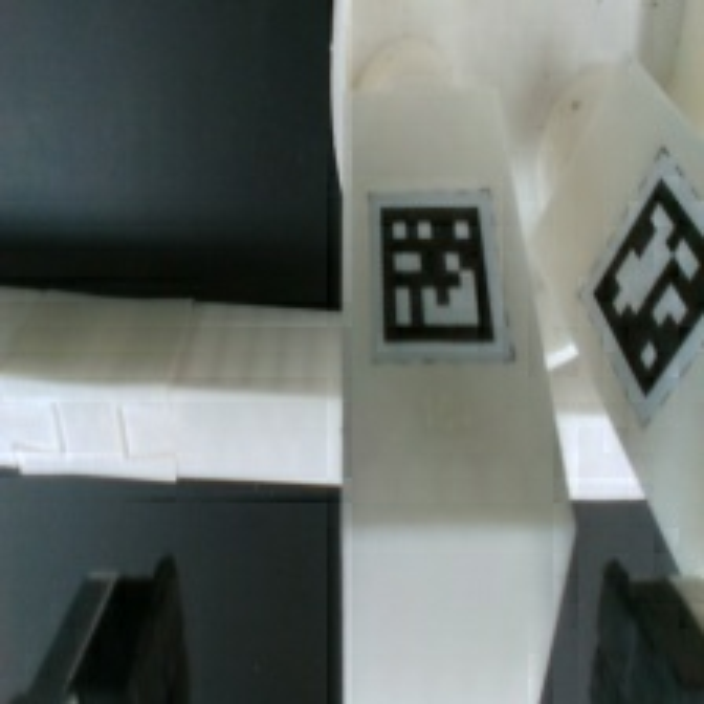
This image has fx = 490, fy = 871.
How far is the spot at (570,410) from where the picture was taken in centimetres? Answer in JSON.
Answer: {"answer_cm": 15.7}
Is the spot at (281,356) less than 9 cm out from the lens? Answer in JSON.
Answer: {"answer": false}
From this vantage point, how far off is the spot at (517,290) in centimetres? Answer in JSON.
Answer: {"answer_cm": 9.7}
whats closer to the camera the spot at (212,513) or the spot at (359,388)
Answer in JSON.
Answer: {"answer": "spot at (359,388)"}
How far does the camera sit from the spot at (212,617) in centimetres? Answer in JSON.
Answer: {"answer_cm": 22.8}
